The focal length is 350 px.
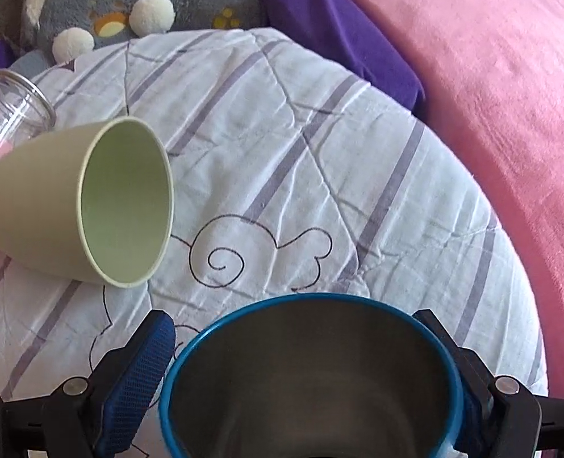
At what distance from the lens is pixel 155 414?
0.492 feet

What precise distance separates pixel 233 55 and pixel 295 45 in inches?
2.09

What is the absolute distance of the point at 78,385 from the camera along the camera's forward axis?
0.233 ft

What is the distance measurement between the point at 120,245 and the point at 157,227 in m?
0.02

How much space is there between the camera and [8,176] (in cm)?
12.9

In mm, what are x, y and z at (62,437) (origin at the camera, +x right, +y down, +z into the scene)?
(-46, 44, 53)

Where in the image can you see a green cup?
(80, 204)

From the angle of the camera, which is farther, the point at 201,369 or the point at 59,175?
the point at 59,175

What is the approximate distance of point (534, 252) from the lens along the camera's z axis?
1.178 feet

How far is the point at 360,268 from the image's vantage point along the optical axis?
0.581 ft

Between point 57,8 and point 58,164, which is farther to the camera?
point 57,8

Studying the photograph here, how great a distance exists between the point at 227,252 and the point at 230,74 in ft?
0.44

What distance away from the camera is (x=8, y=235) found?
136 mm

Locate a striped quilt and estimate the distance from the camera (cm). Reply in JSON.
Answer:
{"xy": [296, 164], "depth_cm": 20.2}

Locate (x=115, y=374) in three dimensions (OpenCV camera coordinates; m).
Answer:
(-0.043, 0.038, 0.077)

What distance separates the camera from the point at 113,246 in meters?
0.17

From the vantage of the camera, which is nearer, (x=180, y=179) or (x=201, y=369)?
(x=201, y=369)

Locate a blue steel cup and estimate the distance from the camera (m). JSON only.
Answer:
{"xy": [312, 415], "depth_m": 0.116}

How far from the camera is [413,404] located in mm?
93

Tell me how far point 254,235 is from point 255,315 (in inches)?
3.61
